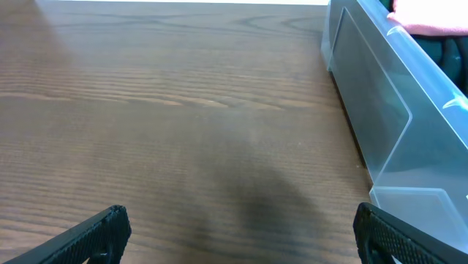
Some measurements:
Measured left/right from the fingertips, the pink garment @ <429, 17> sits 5.5 inches to the right.
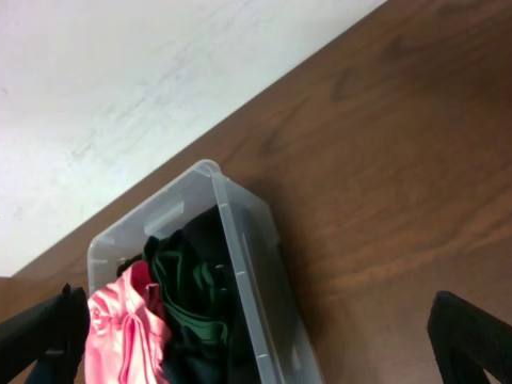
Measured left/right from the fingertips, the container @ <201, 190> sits 3.0 inches to the left.
